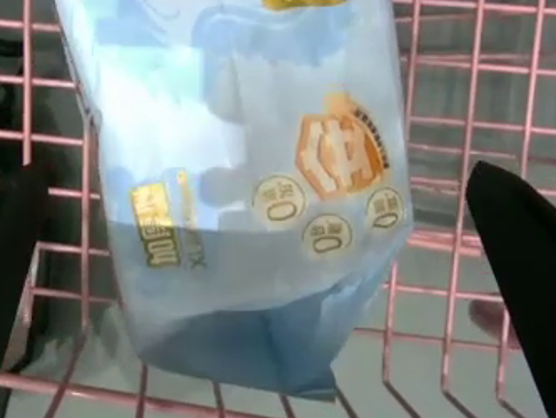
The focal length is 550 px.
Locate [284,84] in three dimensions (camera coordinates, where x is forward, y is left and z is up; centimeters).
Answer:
(11.6, -0.1, 2.6)

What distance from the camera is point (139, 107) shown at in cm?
11.4

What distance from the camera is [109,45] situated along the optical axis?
11.2 cm

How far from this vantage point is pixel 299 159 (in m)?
0.12

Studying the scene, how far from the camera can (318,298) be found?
12.5 centimetres

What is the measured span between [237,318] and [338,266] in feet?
0.08

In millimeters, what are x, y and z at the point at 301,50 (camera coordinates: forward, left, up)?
(117, -4, 33)

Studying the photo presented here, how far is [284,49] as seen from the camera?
0.12m

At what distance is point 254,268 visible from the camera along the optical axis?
0.12m

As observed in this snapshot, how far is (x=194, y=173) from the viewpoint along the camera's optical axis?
0.378 ft

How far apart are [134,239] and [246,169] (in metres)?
0.03

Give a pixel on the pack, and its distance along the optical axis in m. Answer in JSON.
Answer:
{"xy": [247, 151], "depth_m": 0.115}

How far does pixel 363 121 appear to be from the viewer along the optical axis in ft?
0.40

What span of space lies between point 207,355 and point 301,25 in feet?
0.25
